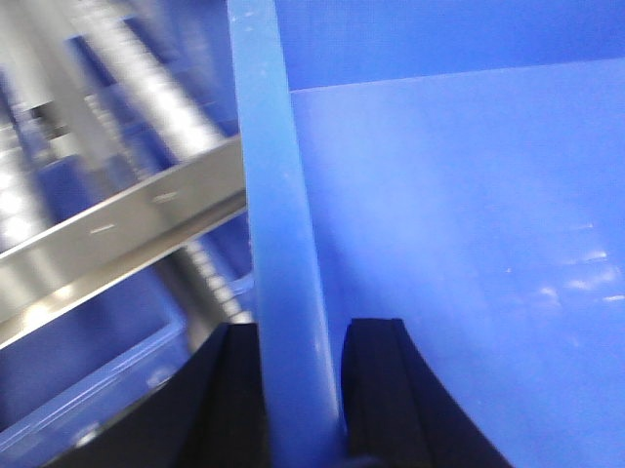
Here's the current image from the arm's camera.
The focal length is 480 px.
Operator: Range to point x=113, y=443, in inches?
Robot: 2.7
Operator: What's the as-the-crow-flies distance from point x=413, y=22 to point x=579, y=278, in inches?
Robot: 7.6
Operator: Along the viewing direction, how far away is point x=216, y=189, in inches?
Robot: 17.0
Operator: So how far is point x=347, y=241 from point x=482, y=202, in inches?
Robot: 3.4
